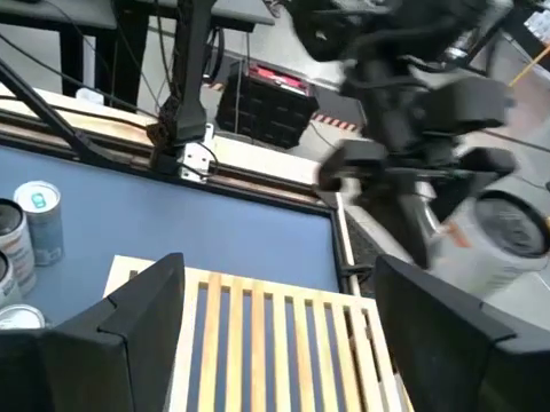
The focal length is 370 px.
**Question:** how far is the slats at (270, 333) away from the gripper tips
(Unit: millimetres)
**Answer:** Around 362 mm

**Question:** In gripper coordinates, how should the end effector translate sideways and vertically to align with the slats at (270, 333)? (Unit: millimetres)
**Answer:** Right by 12 mm, down by 243 mm

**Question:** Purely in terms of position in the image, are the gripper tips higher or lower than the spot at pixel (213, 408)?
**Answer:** Higher

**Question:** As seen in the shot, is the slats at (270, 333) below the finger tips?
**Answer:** Yes

